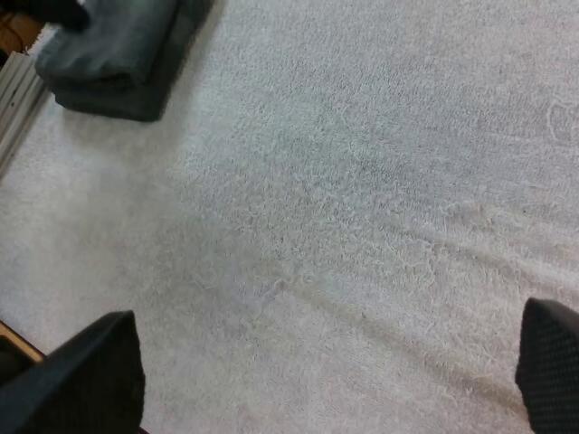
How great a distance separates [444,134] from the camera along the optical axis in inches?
15.75

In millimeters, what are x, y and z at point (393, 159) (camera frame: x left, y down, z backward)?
(-73, -49, -411)

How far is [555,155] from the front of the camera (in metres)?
0.361

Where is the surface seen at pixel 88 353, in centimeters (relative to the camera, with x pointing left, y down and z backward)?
(3.2, 2.0, -8.5)

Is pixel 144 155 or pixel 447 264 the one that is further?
pixel 144 155

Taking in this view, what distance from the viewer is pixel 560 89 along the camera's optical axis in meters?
0.375

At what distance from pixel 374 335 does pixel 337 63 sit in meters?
0.230

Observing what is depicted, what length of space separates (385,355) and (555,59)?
0.234 metres

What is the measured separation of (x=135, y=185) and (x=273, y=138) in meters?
0.147

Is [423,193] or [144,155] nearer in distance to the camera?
[423,193]

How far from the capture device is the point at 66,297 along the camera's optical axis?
20.06 inches

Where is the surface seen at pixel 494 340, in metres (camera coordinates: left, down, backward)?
(-0.121, 0.070, -0.339)

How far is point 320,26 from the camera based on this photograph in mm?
485

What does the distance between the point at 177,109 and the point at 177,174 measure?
0.229ft

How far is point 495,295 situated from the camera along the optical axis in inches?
13.70

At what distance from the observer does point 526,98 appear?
0.383 meters

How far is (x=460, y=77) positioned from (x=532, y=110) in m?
0.059

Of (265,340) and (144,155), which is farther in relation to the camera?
(144,155)

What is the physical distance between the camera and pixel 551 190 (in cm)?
35.5

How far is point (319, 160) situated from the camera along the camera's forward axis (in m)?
0.440

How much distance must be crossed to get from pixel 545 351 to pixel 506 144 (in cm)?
30.8
